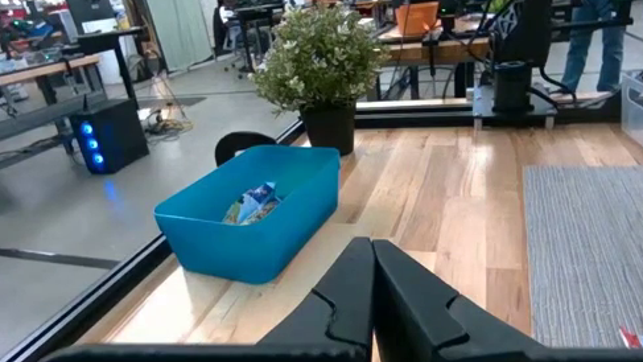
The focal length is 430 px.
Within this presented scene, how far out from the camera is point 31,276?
2149 mm

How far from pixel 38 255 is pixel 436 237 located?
2.54 meters

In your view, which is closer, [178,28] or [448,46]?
[448,46]

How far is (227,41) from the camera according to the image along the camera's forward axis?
5.19m

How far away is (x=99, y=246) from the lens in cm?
234.2

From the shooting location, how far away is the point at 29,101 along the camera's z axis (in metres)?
3.55

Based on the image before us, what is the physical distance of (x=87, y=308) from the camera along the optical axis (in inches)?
15.30

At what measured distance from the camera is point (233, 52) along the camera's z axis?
5.35 m

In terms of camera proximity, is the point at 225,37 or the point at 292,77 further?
the point at 225,37

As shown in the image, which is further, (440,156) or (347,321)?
(440,156)

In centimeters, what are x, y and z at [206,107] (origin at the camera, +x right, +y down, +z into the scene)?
(-133.5, -85.3, 505.8)

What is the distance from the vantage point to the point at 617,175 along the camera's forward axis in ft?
1.61

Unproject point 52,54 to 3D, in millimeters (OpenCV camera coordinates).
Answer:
(-2114, -990, 3434)

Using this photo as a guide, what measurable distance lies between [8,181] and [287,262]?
4044mm

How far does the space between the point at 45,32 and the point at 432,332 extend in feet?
15.24

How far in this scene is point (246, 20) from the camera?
4811 millimetres

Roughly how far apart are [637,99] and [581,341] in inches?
17.72

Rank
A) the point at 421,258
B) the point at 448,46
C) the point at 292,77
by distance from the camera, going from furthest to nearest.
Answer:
the point at 448,46, the point at 292,77, the point at 421,258

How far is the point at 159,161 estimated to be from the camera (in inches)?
138.14

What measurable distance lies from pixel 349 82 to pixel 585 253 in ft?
1.19

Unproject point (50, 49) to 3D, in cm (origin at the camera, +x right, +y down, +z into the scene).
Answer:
(-219.7, -106.6, 355.1)

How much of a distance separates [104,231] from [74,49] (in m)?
1.89

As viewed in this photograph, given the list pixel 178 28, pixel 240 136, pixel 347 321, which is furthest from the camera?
pixel 178 28
